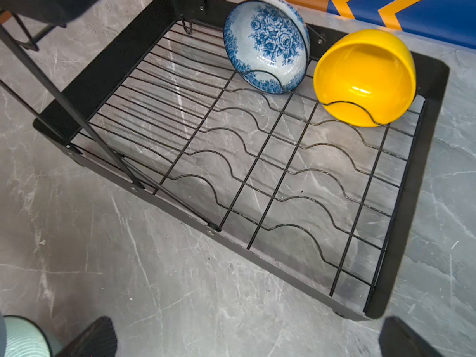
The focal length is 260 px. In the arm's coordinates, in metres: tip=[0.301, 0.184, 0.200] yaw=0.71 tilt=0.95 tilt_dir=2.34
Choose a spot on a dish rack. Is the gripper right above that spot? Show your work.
Dish rack: at (298, 187)
Going straight down, the gripper lands at: (265, 327)
Error right in the image ≈ 0.045 m
Error up in the image ≈ 0.141 m
Image right, in the arm's axes = (cos(yaw), sin(yaw)) = (cos(0.71), sin(0.71)) = (0.758, 0.652)
Image up, in the arm's axes = (-sin(yaw), cos(yaw)) = (-0.652, 0.758)
Move = error right * image right + error up * image up = 0.045 * (0.758, 0.652) + 0.141 * (-0.652, 0.758) = (-0.058, 0.136) m
New position = tip + move = (0.301, 0.184) + (-0.058, 0.136) = (0.243, 0.320) m
Length of the move = sqrt((-0.058)^2 + 0.136^2) = 0.148 m
Lined up (within 0.02 m)? 0.148 >= 0.02, so no
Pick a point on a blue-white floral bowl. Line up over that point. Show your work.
Blue-white floral bowl: at (267, 37)
Going straight down, the gripper lands at: (265, 327)
Error right in the image ≈ 0.016 m
Error up in the image ≈ 0.336 m
Image right, in the arm's axes = (cos(yaw), sin(yaw)) = (cos(0.71), sin(0.71)) = (0.758, 0.652)
Image up, in the arm's axes = (-sin(yaw), cos(yaw)) = (-0.652, 0.758)
Move = error right * image right + error up * image up = 0.016 * (0.758, 0.652) + 0.336 * (-0.652, 0.758) = (-0.207, 0.265) m
New position = tip + move = (0.301, 0.184) + (-0.207, 0.265) = (0.094, 0.449) m
Length of the move = sqrt((-0.207)^2 + 0.265^2) = 0.336 m
Already lined up (within 0.02 m)? 0.336 >= 0.02, so no
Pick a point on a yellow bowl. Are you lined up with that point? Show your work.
Yellow bowl: at (365, 71)
Going straight down, the gripper lands at: (265, 327)
Error right in the image ≈ 0.134 m
Error up in the image ≈ 0.259 m
Image right, in the arm's axes = (cos(yaw), sin(yaw)) = (cos(0.71), sin(0.71)) = (0.758, 0.652)
Image up, in the arm's axes = (-sin(yaw), cos(yaw)) = (-0.652, 0.758)
Move = error right * image right + error up * image up = 0.134 * (0.758, 0.652) + 0.259 * (-0.652, 0.758) = (-0.067, 0.284) m
New position = tip + move = (0.301, 0.184) + (-0.067, 0.284) = (0.234, 0.468) m
Length of the move = sqrt((-0.067)^2 + 0.284^2) = 0.292 m
Lined up (within 0.02 m)? 0.292 >= 0.02, so no
